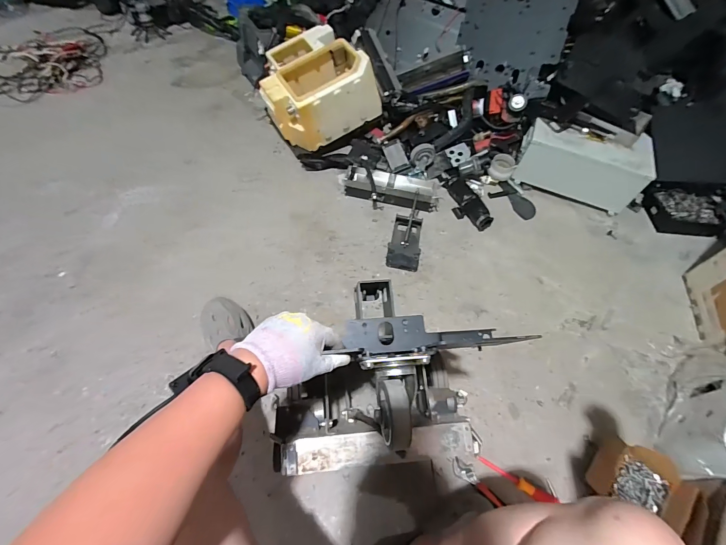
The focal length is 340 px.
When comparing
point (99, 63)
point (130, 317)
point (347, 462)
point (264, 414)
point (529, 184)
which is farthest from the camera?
point (99, 63)

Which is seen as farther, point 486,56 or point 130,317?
point 486,56

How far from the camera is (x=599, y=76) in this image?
1262 millimetres

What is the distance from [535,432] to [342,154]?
3.853 feet

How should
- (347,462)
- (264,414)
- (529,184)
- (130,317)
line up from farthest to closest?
(529,184) → (130,317) → (264,414) → (347,462)

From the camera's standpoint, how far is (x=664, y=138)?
1.42 meters

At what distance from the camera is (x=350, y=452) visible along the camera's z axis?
0.65 metres

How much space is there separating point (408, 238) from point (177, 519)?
3.323ft

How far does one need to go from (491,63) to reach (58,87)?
200.5cm

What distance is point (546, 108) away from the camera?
51.99 inches

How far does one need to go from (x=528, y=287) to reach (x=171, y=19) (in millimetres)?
2413

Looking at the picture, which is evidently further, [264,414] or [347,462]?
[264,414]

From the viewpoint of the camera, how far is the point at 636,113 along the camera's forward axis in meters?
1.24

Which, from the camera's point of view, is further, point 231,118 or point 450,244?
point 231,118

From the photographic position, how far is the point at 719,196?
1264mm

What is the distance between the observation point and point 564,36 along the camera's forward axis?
1293mm

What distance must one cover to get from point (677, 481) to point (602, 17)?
155.9 centimetres

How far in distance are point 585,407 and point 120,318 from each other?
1.33m

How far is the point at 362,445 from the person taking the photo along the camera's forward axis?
65.5 centimetres

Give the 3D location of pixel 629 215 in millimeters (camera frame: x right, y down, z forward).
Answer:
(1013, -215, 1307)

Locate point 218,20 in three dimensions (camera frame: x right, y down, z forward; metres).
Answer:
(-0.822, -1.430, 1.955)

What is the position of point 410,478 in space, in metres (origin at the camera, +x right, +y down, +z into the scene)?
(0.111, 0.480, 0.803)

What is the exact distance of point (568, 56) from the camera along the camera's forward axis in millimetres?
1322
